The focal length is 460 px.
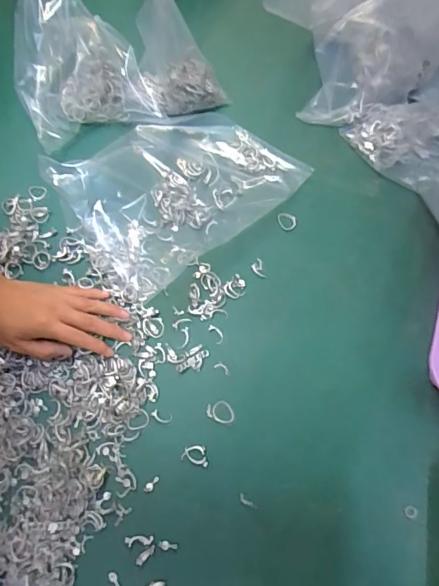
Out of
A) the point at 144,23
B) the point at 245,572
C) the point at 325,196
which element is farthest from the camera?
the point at 325,196

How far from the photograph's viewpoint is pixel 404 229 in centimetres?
55.8

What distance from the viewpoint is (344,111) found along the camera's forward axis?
1.914ft

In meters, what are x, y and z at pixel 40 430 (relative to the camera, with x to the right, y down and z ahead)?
(-0.184, 0.138, 0.457)

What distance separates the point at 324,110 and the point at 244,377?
1.145ft

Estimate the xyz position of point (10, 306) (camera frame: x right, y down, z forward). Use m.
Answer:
(-0.213, 0.013, 0.452)

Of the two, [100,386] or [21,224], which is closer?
[100,386]

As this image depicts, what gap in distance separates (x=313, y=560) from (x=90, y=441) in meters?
0.241

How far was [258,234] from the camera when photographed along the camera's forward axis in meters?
0.542

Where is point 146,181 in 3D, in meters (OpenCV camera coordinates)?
(-0.092, -0.137, 0.550)

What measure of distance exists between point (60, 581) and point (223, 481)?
17.2 centimetres

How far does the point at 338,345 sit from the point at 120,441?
25.0cm

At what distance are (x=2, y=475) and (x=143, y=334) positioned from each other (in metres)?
0.193

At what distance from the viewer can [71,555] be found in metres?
0.424

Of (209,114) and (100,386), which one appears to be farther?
(209,114)

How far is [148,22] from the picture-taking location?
501 millimetres

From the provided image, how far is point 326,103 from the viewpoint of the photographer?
579mm

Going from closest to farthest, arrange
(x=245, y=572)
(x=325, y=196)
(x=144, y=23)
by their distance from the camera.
(x=245, y=572), (x=144, y=23), (x=325, y=196)

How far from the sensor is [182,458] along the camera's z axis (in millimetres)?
459

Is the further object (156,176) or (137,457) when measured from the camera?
(156,176)

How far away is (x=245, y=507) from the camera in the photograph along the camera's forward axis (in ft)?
1.486

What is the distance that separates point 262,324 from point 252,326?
0.037 ft

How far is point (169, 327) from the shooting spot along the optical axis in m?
0.502
